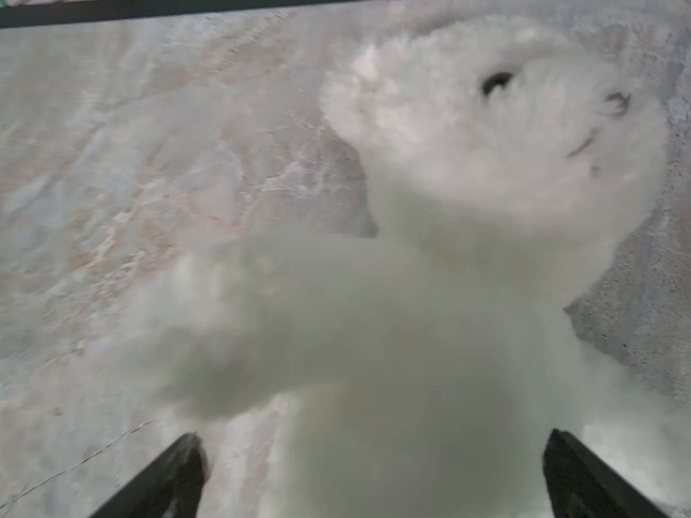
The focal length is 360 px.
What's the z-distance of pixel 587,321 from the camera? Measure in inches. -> It's 7.2 inches away.
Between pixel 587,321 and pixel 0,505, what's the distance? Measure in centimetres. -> That's roughly 32.3 centimetres.
